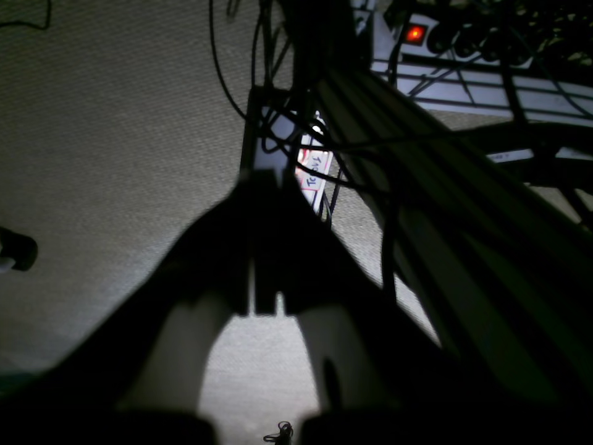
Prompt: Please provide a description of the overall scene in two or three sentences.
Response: The photograph shows a dimly lit, greyish floor viewed from above, with dark gripper fingers blurred in the foreground. Numerous black cables run across the upper part and right side, near a pale power strip with a lit red switch. A long, dark, ridged object extends diagonally down the right side, and a dark rectangular object lies near the top centre.

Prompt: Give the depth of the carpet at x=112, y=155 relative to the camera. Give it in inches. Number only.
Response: 23.5

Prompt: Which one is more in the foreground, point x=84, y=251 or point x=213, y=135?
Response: point x=213, y=135

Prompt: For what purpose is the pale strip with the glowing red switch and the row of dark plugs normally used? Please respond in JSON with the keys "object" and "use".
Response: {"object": "power strip", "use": "supplying mains electricity to several devices from a single outlet"}

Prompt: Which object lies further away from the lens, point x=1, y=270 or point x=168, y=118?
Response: point x=1, y=270

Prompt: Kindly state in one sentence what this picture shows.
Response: The picture shows a gripper above a dim floor, with tangled black cables, a power strip and several dark objects nearby.

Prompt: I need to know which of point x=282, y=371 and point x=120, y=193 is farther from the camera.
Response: point x=282, y=371

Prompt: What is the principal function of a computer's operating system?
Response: An operating system manages a computer's hardware and provides services on which other programs run.

